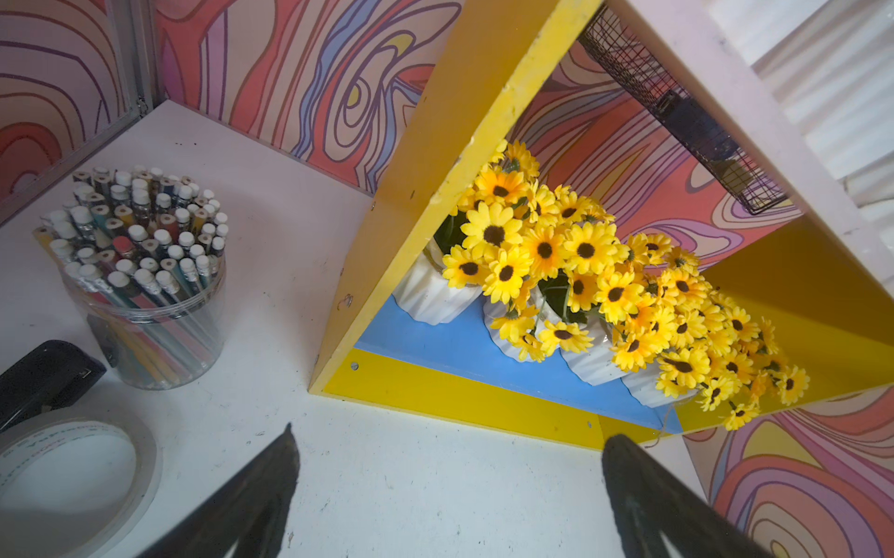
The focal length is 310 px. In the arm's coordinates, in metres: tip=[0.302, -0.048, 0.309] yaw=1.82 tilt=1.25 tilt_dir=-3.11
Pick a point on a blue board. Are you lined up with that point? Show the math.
Blue board: pixel (454, 347)
Going straight down, the gripper lands at: (274, 529)
Offset right in the picture ≈ 0.102 m
Offset up in the picture ≈ 0.133 m
Picture right, in the arm's axes = (cos(yaw), sin(yaw)) = (cos(1.82), sin(1.82)) = (-0.247, 0.969)
Picture up, in the arm's axes = (-sin(yaw), cos(yaw)) = (-0.969, -0.247)
Move = offset right × picture right + offset up × picture up = 0.102 × (-0.247, 0.969) + 0.133 × (-0.969, -0.247) = (-0.154, 0.066) m
Target = tip + move = (0.302, -0.048) + (-0.154, 0.066) = (0.148, 0.018) m
Distance to move = √((-0.154)² + 0.066²) = 0.168 m
Lined up (within 0.02 m)? 0.168 ≥ 0.02, so no
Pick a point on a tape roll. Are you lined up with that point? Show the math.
Tape roll: pixel (94, 421)
Going straight down, the gripper lands at: (274, 529)
Offset right in the picture ≈ -0.150 m
Offset up in the picture ≈ 0.054 m
Picture right, in the arm's axes = (cos(yaw), sin(yaw)) = (cos(1.82), sin(1.82)) = (-0.247, 0.969)
Picture up, in the arm's axes = (-sin(yaw), cos(yaw)) = (-0.969, -0.247)
Move = offset right × picture right + offset up × picture up = -0.150 × (-0.247, 0.969) + 0.054 × (-0.969, -0.247) = (-0.015, -0.159) m
Target = tip + move = (0.302, -0.048) + (-0.015, -0.159) = (0.287, -0.207) m
Distance to move = √((-0.015)² + (-0.159)²) = 0.160 m
Lined up (within 0.02 m)? 0.160 ≥ 0.02, so no
